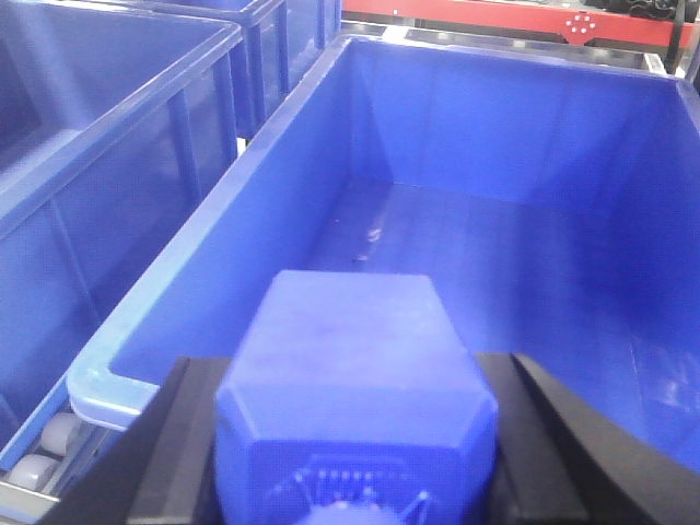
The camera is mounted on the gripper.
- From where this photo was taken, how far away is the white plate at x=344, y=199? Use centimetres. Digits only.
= white plate not visible
